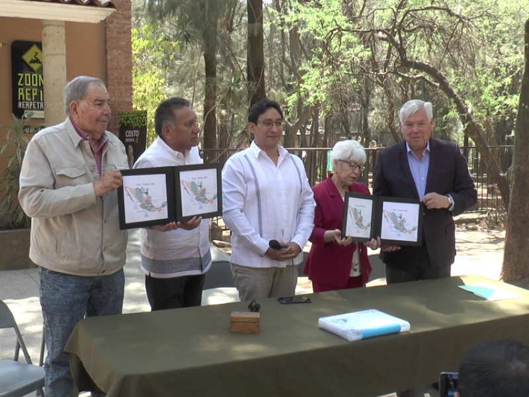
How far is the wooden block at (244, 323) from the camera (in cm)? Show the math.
Endpoints: (229, 322), (259, 322)
Real span ≈ 14.1 cm
Apparent span = 259 - 229 = 30 px
Focal length ≈ 560 px
Distance from the camera = focal length * real span / apparent span = 560 * 14.1 / 30 = 263.2 cm
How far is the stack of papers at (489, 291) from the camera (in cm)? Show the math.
Endpoints: (458, 285), (521, 296)
Real span ≈ 39.1 cm
Apparent span = sqrt((521 - 458)^2 + (296 - 285)^2) = 64 px
Distance from the camera = focal length * real span / apparent span = 560 * 39.1 / 64 = 342.1 cm
